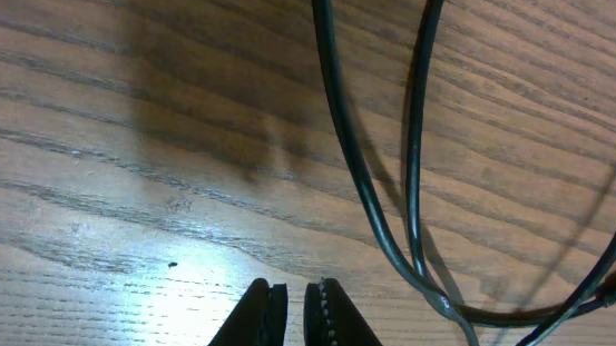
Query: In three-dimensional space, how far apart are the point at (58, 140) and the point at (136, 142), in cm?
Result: 2.1 cm
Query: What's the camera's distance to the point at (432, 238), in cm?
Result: 15.0 cm
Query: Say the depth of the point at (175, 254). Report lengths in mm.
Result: 121 mm
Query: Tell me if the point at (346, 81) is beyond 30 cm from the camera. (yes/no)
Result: no
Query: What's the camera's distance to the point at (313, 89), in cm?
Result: 11.8 cm
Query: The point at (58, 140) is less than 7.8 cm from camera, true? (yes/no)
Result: no
